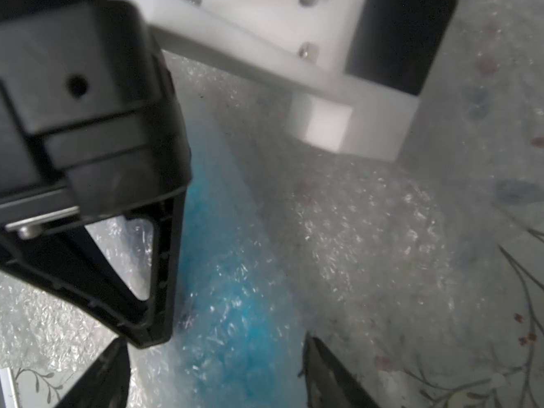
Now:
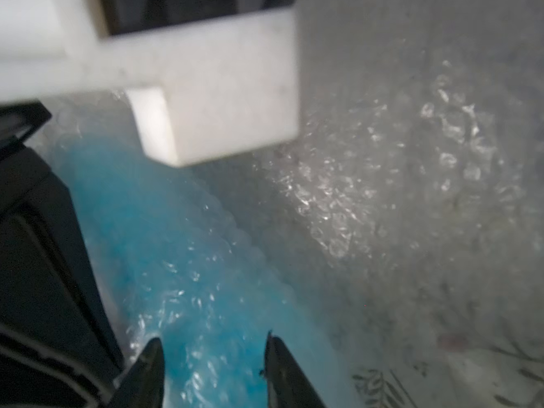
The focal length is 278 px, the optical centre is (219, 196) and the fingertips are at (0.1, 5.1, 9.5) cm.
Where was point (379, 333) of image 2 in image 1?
[336, 346]
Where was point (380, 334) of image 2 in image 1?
[337, 346]
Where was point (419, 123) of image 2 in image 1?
[401, 204]
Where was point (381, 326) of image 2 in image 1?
[339, 341]
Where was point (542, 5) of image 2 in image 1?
[481, 162]
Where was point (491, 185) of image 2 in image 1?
[433, 259]
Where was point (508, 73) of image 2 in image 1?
[458, 194]
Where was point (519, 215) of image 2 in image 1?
[444, 284]
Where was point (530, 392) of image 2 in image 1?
[423, 407]
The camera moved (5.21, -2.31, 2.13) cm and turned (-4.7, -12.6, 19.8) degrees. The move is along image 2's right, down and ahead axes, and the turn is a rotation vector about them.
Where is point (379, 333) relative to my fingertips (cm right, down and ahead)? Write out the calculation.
Match in image 1: (336, 346)
Lens distortion: small
Without the rotation = (336, 346) rotated by (4.7, 12.6, -19.8) degrees = (457, 274)
Parallax in x = 457 − 379 = 78 px
Pixels from centre = 457 − 219 = 238 px
Depth = (focal length × move right − pixels from centre × move ahead) ÷ parallax = (278 × 5.21 − 238 × 2.13) ÷ 78 = (1448.38 − 506.94) ÷ 78 = 941.44 ÷ 78 = 12.1 cm
Right of the camera ≈ 7.0 cm
Down from the camera ≈ 5.6 cm
From the fingertips = (right, down, depth) − fingertips = (7.0, 5.6, 12.1) − (0.1, 5.1, 9.5) = (6.9, 0.5, 2.6) cm
Would closing now pinch that exact spot? no
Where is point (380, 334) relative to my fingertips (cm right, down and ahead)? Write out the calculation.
Match in image 1: (337, 346)
Lens distortion: small
Without the rotation = (337, 346) rotated by (4.7, 12.6, -19.8) degrees = (459, 273)
Parallax in x = 459 − 380 = 79 px
Pixels from centre = 459 − 219 = 240 px
Depth = (focal length × move right − pixels from centre × move ahead) ÷ parallax = (278 × 5.21 − 240 × 2.13) ÷ 79 = (1448.38 − 511.2) ÷ 79 = 937.18 ÷ 79 = 11.9 cm
Right of the camera ≈ 6.9 cm
Down from the camera ≈ 5.5 cm
From the fingertips = (right, down, depth) − fingertips = (6.9, 5.5, 11.9) − (0.1, 5.1, 9.5) = (6.8, 0.4, 2.4) cm
Would closing now pinch that exact spot? no
